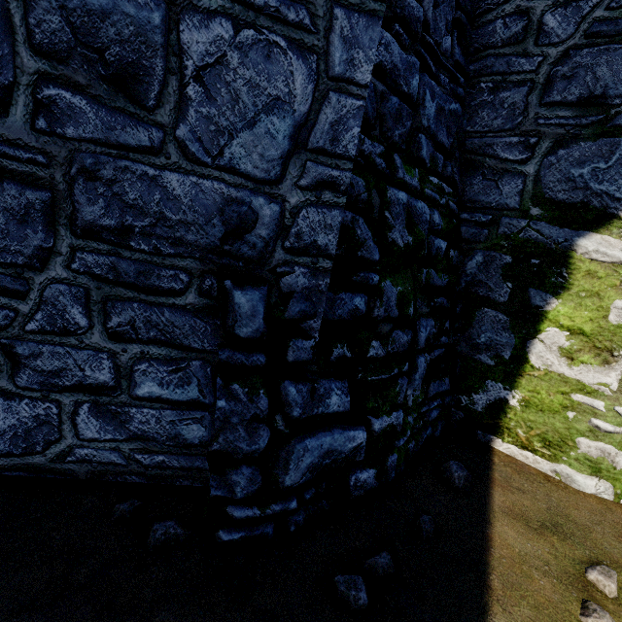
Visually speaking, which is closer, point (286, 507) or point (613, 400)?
point (286, 507)

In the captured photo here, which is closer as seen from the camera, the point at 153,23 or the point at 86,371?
the point at 153,23

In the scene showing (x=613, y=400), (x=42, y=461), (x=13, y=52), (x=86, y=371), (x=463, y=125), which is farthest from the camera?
(x=463, y=125)

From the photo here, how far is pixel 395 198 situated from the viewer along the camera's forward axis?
2.69 m

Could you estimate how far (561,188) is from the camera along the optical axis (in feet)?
10.8

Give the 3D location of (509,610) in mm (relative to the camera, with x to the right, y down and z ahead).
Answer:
(1349, 2035, 2111)

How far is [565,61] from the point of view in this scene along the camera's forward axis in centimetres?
316

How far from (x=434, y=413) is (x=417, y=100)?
11.2 ft

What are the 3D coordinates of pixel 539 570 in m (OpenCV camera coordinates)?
(1.80, 2.03, 2.44)

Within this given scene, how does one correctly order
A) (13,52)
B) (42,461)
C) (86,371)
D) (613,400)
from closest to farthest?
(13,52) → (86,371) → (42,461) → (613,400)

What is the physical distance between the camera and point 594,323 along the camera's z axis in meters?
3.22

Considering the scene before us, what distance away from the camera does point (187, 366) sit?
7.45 feet

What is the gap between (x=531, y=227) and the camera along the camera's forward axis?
347 centimetres

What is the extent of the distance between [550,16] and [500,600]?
208 inches

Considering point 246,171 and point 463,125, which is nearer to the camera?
point 246,171

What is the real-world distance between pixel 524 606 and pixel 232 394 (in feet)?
8.20

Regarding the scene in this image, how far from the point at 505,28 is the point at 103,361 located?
16.9ft

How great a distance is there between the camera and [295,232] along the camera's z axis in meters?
2.08

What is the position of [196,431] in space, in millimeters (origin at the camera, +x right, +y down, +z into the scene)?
(-893, 938, 2432)

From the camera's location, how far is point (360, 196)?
2473 mm

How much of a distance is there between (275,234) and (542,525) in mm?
3531

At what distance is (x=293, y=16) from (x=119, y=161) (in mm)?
1304

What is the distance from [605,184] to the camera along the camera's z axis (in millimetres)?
3070
